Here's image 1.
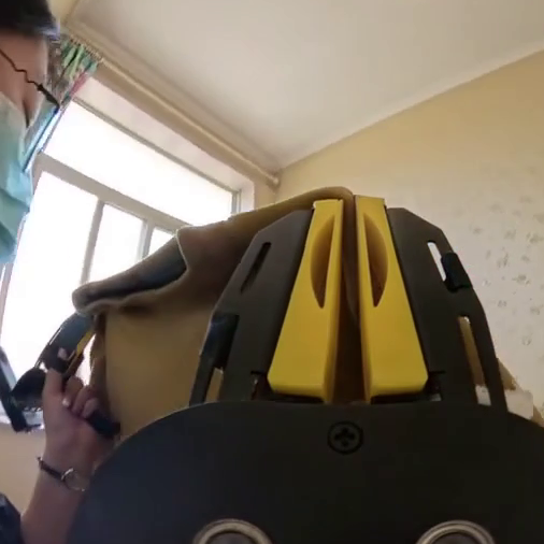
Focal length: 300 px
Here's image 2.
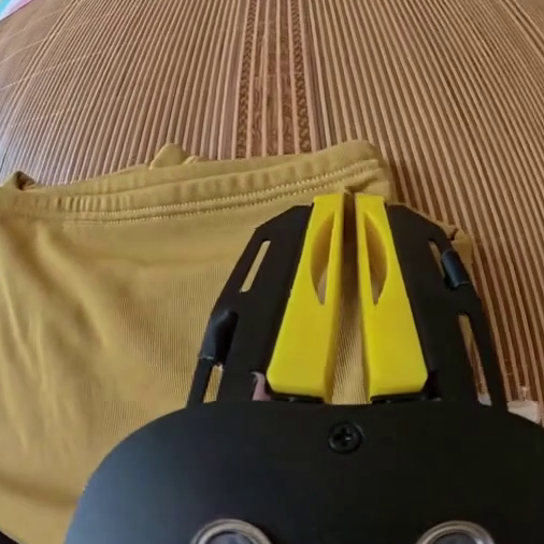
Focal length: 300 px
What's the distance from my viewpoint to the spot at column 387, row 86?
0.25m

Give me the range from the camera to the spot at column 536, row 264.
0.19m

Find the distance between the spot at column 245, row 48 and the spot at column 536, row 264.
0.38m

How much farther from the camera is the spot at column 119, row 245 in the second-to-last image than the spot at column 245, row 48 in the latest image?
1.98m

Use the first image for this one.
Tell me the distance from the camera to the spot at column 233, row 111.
2.77m

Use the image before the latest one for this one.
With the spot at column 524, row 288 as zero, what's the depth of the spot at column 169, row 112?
0.87m

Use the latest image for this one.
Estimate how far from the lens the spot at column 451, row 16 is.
0.26m

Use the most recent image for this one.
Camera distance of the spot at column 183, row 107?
0.27m

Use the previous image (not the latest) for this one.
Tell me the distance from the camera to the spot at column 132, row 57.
2.13m

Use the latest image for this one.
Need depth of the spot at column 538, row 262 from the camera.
0.19m

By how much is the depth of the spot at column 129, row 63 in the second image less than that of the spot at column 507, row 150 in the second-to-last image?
1.43m

